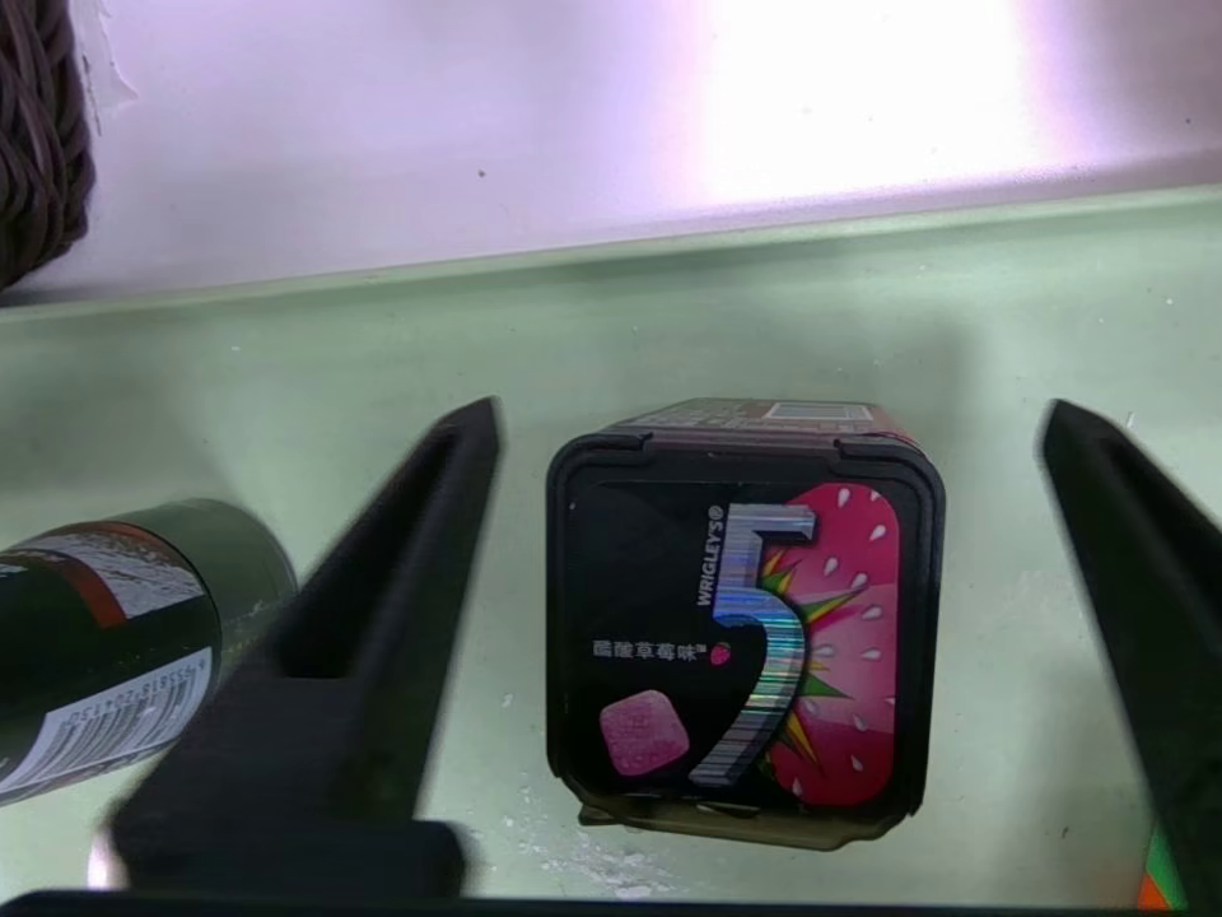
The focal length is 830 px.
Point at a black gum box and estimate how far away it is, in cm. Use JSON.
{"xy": [749, 511], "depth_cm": 8.4}
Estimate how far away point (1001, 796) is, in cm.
16.5
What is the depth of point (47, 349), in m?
0.188
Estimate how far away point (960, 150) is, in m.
0.153
